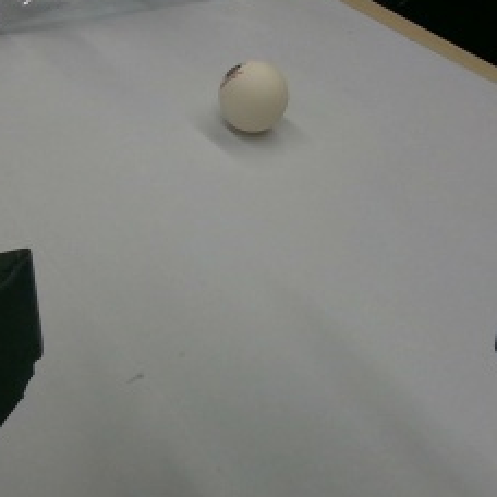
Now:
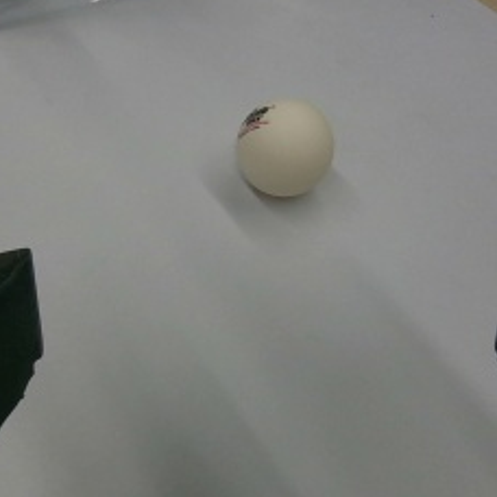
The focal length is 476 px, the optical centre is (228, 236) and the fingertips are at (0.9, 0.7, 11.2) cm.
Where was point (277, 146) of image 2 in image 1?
[249, 89]
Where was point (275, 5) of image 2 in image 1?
[233, 22]
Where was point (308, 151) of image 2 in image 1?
[271, 93]
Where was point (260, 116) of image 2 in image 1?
[236, 70]
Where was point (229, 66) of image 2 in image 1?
[204, 58]
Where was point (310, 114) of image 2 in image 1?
[271, 70]
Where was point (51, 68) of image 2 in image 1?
[70, 58]
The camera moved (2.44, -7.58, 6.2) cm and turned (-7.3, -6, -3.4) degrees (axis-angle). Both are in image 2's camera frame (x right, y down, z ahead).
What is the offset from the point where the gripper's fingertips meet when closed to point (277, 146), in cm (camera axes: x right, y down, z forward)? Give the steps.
Same point in image 1: (249, 89)
Lens distortion: small
With the camera's turn undone = (249, 89) rotated by (7.3, 6, 3.4) degrees = (313, 20)
Disparity in y = 20 - 146 = -126 px
Pixels from centre = 20 - 236 = -216 px
Depth = (focal length * move down - pixels from centre * move ahead) / disparity = (476 * (-7.58) - (-216) * 6.2) / (-126) = (-3608.08 - (-1339.2)) / (-126) = -2268.88 / (-126) = 18.0 cm
Right of the camera = (x - centre x) * depth / focal length = (277 - 228) * 18.0 / 476 = 1.9 cm
Down from the camera = (y - centre y) * depth / focal length = (146 - 236) * 18.0 / 476 = -3.4 cm
From the fingertips = (right, down, depth) - fingertips = (1.9, -3.4, 18.0) - (0.9, 0.7, 11.2) = (1.0, -4.1, 6.8) cm
Between the fingers? no
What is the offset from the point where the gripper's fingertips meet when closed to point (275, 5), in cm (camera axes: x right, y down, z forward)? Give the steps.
Same point in image 1: (233, 22)
Lens distortion: small
With the camera's turn undone = (233, 22) rotated by (7.3, 6, 3.4) degrees = (301, -56)
Disparity in y = -56 - 5 = -61 px
Pixels from centre = -56 - 236 = -292 px
Depth = (focal length * move down - pixels from centre * move ahead) / disparity = (476 * (-7.58) - (-292) * 6.2) / (-61) = (-3608.08 - (-1810.4)) / (-61) = -1797.68 / (-61) = 29.5 cm
Right of the camera ≈ 3.0 cm
Down from the camera ≈ -14.5 cm
From the fingertips = (right, down, depth) - fingertips = (3.0, -14.5, 29.5) - (0.9, 0.7, 11.2) = (2.1, -15.2, 18.3) cm
Between the fingers? no
